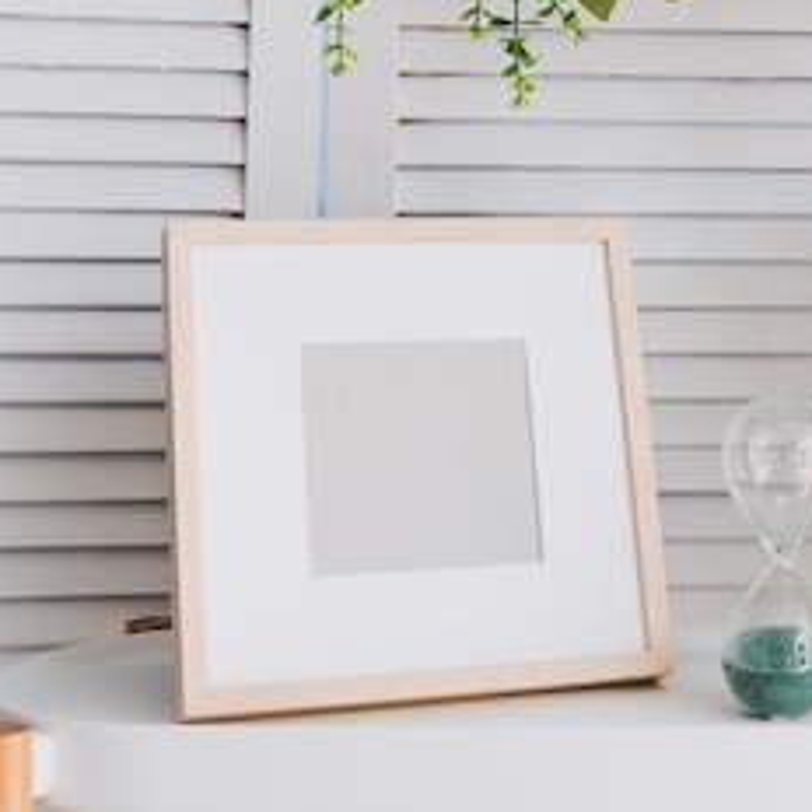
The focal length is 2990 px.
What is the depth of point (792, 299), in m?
1.66
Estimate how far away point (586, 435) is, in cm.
149.2
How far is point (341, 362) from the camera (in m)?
1.45
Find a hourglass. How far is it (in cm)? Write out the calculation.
Position in the image: (782, 523)
Edge pixels: (782, 400), (782, 719)
Span in pixels = 719 - 400 = 319 px
Actual span ~ 15.0 cm
Depth = focal length * actual span / span in pixels = 2990 * 15.0 / 319 = 140.6 cm
